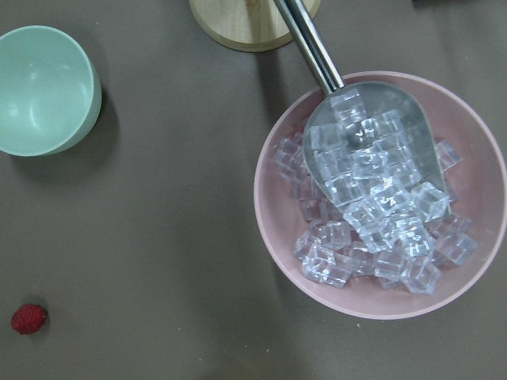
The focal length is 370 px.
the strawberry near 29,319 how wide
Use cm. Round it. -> 3
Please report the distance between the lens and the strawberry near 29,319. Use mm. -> 385
